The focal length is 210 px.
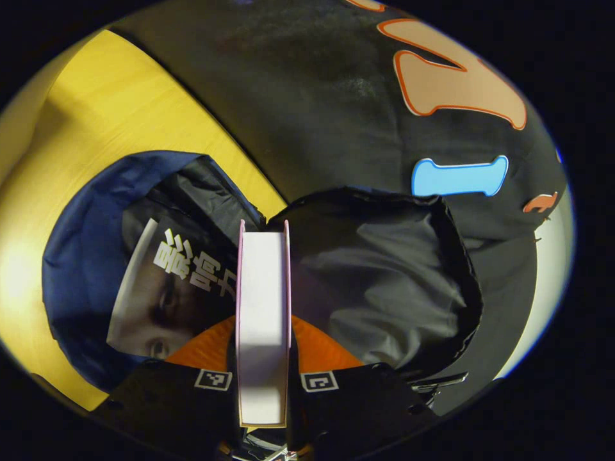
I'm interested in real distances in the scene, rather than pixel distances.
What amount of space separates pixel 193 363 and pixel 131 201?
16.8cm

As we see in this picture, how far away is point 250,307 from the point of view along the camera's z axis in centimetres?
11.7

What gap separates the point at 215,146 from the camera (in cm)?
32.4

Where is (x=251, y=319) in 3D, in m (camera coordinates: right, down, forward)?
(-0.033, 0.064, 0.113)

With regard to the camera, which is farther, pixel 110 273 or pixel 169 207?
pixel 169 207

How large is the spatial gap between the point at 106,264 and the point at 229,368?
0.467ft

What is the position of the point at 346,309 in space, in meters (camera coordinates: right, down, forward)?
(0.033, 0.068, 0.147)

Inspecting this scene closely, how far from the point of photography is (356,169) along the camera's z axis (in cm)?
41.6

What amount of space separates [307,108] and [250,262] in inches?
11.88

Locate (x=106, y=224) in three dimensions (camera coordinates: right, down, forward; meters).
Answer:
(-0.167, -0.007, 0.111)

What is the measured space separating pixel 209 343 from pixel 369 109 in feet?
1.25

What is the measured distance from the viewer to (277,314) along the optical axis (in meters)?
0.12

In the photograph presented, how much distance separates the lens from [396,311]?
5.63 inches

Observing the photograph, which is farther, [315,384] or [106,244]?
[106,244]

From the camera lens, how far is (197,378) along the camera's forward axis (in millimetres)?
55

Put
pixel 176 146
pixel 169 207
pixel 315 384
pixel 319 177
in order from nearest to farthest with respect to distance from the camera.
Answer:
pixel 315 384
pixel 169 207
pixel 176 146
pixel 319 177

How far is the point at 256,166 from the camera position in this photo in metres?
0.46

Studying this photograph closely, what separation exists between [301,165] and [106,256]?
40.3 cm

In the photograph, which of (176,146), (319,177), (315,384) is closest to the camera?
(315,384)

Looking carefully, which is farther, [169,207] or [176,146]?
[176,146]

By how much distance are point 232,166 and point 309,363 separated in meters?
0.39

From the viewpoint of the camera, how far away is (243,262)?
0.429ft

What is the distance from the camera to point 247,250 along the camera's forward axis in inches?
5.35
